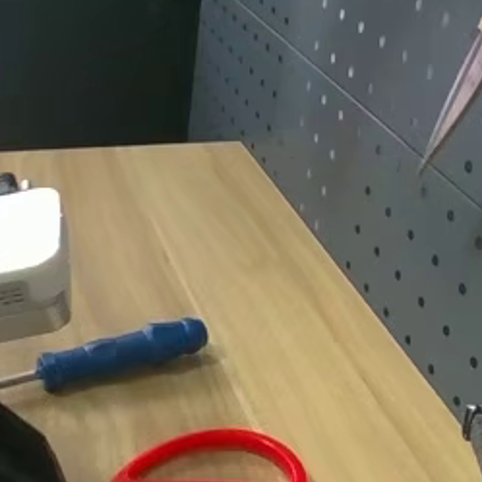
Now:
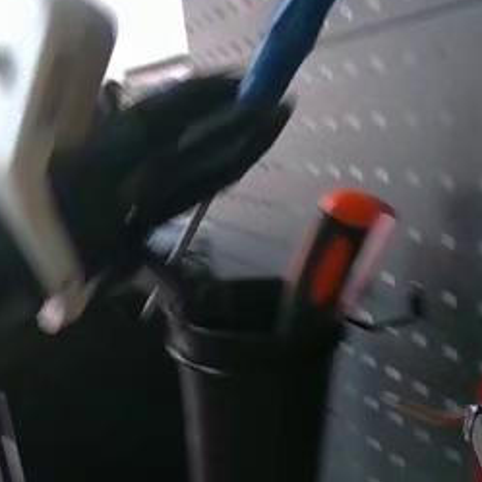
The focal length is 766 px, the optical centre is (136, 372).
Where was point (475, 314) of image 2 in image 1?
out of view
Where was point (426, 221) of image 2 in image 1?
out of view
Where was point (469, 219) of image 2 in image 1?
out of view
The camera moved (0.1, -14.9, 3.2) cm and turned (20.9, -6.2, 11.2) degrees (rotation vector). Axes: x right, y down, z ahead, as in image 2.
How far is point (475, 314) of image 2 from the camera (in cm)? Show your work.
Same point in image 1: out of view, so can't triangulate
Depth by eye ≈ 30.6 cm
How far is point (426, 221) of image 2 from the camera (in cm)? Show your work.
Same point in image 1: out of view, so can't triangulate
Depth by eye ≈ 32.4 cm
